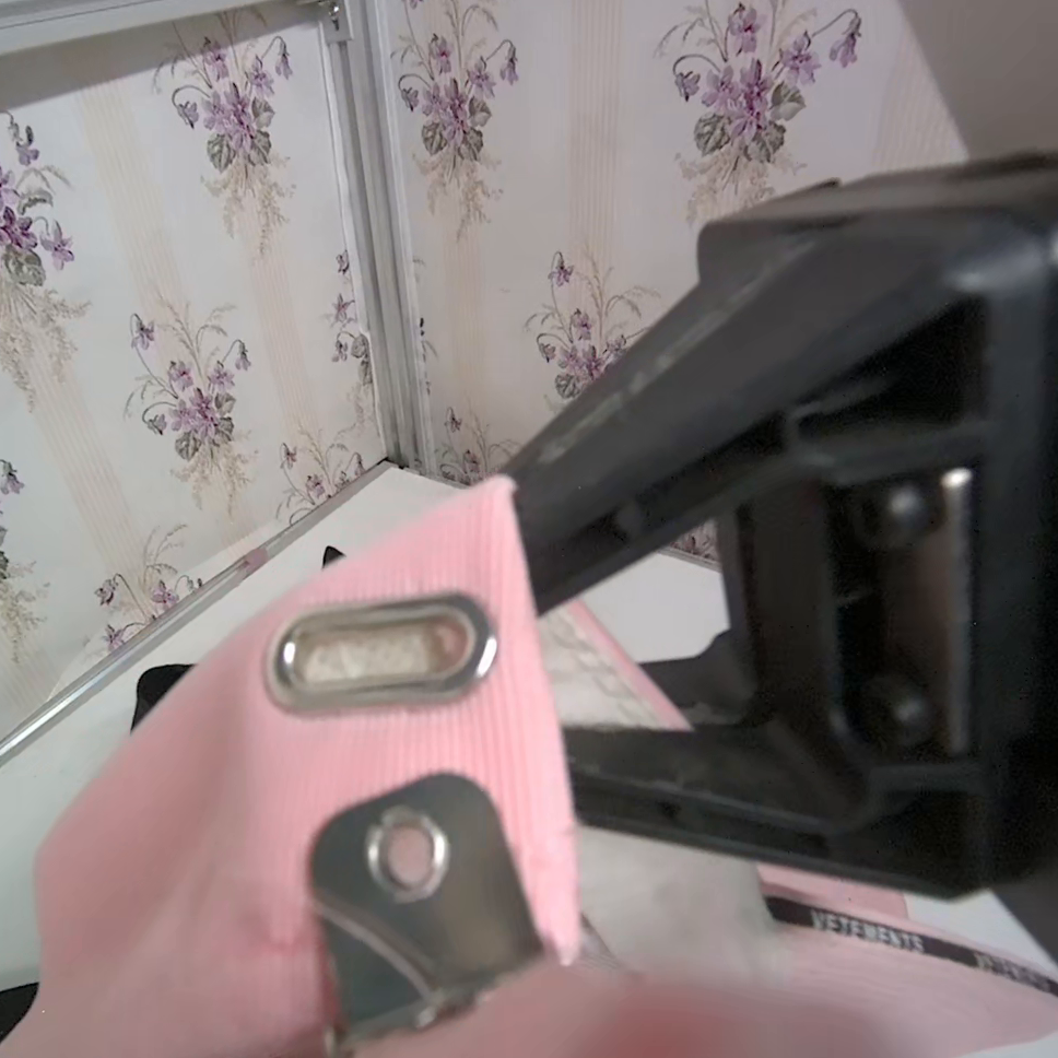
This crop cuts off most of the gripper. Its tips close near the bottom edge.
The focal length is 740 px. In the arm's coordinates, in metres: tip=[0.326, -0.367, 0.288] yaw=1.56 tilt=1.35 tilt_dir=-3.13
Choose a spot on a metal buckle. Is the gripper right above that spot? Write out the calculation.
Metal buckle: at (423, 883)
Spot straight below the gripper: (430, 1037)
Gap right in the picture ≈ 0.004 m
Gap up in the picture ≈ -0.007 m (measured in the arm's xy plane; from this camera angle, the point appears above the landing spot)
Picture right, in the arm's axes = (cos(yaw), sin(yaw)) = (cos(1.56), sin(1.56)) = (0.011, 1.000)
Picture up, in the arm's axes = (-sin(yaw), cos(yaw)) = (-1.000, 0.011)
Move = gap right * picture right + gap up * picture up = 0.004 * (0.011, 1.000) + (-0.007) * (-1.000, 0.011) = (0.007, 0.004) m
Target = tip + move = (0.326, -0.367) + (0.007, 0.004) = (0.333, -0.363) m
Length of the move = sqrt(0.007^2 + 0.004^2) = 0.008 m
Lined up (within 0.02 m)? 0.008 < 0.02, so yes
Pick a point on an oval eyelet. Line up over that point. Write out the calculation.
Oval eyelet: at (379, 654)
Spot straight below the gripper: (430, 1037)
Gap right in the picture ≈ 0.001 m
Gap up in the picture ≈ 0.012 m
Picture right, in the arm's axes = (cos(yaw), sin(yaw)) = (cos(1.56), sin(1.56)) = (0.011, 1.000)
Picture up, in the arm's axes = (-sin(yaw), cos(yaw)) = (-1.000, 0.011)
Move = gap right * picture right + gap up * picture up = 0.001 * (0.011, 1.000) + 0.012 * (-1.000, 0.011) = (-0.012, 0.001) m
Target = tip + move = (0.326, -0.367) + (-0.012, 0.001) = (0.314, -0.366) m
Length of the move = sqrt((-0.012)^2 + 0.001^2) = 0.012 m
Already lined up (within 0.02 m)? 0.012 < 0.02, so yes
